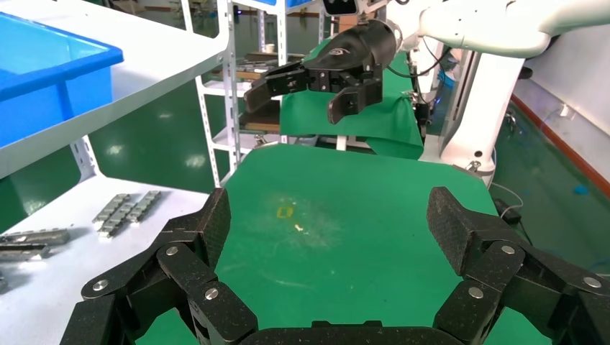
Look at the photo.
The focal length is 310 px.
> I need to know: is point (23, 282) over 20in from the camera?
Yep.
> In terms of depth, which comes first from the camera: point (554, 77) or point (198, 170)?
Point (198, 170).
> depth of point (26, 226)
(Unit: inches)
Approximately 29.1in.
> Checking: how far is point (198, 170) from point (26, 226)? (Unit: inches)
Approximately 60.4in.
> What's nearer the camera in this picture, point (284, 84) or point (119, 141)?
Point (284, 84).
